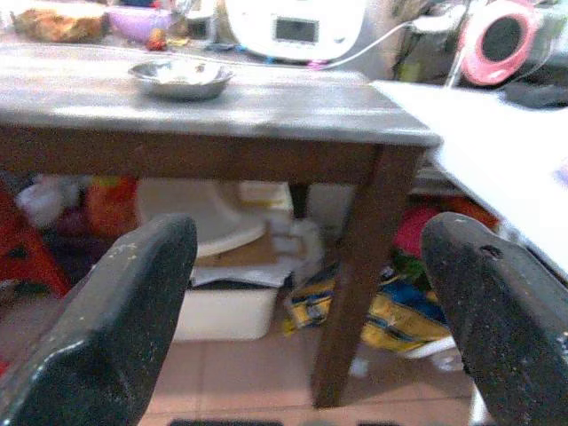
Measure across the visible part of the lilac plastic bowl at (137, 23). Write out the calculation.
True size ≈ 11.8 cm
Edges: (110, 22), (167, 26)
Apparent size = √((167 − 110)² + (26 − 22)²) = 57 px
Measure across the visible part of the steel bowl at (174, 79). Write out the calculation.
True size ≈ 11.5 cm
Edges: (136, 79), (228, 79)
Apparent size = 228 − 136 = 92 px
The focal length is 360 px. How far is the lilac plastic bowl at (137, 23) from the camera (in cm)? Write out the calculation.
Distance = focal length × true size ÷ apparent size = 360 × 11.8 ÷ 57 = 74.5 cm
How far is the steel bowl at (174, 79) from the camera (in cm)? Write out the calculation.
Distance = focal length × true size ÷ apparent size = 360 × 11.5 ÷ 92 = 45.0 cm
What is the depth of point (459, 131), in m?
0.47
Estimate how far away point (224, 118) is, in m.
0.42
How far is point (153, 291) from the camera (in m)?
0.07
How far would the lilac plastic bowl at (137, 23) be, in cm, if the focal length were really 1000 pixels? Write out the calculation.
Distance = focal length × true size ÷ apparent size = 1000 × 11.8 ÷ 57 = 207.0 cm
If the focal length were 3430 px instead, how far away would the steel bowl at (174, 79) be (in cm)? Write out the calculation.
Distance = focal length × true size ÷ apparent size = 3430 × 11.5 ÷ 92 = 428.8 cm
